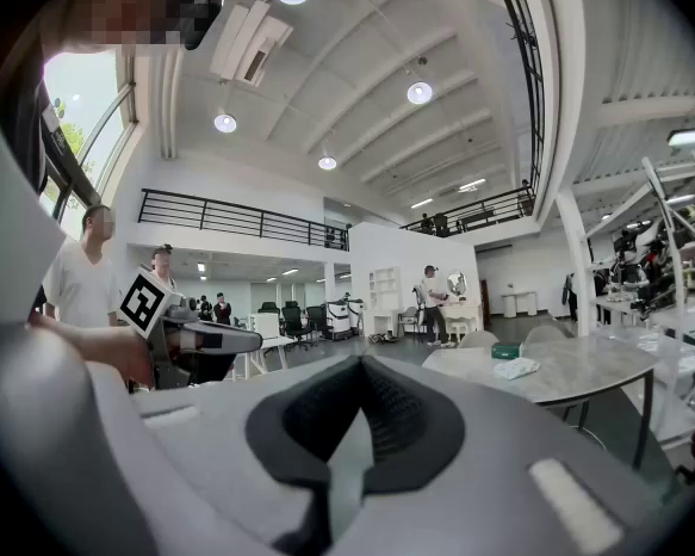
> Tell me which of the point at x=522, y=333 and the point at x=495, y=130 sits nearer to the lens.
That's the point at x=522, y=333.
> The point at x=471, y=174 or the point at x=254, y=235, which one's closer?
The point at x=254, y=235, I think.
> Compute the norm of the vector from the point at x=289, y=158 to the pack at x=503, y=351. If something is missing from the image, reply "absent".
Estimated: 7.30 m.
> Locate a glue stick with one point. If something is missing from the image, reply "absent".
absent
